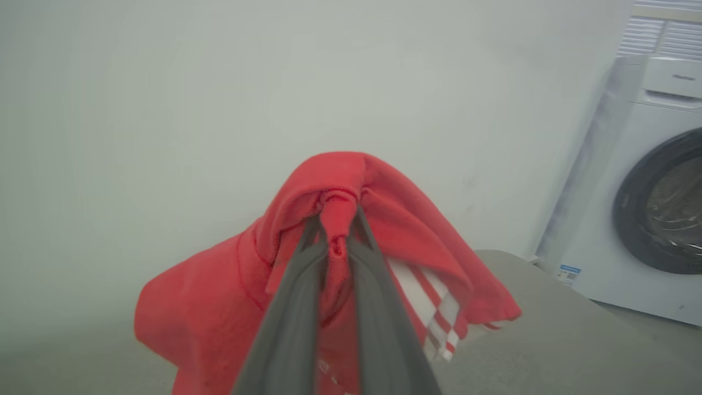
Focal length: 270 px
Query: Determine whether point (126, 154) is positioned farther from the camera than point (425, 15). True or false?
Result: False.
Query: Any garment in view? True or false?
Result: True.
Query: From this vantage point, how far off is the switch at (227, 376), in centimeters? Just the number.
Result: Switch not visible.
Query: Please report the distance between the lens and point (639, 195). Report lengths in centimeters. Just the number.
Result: 88.4
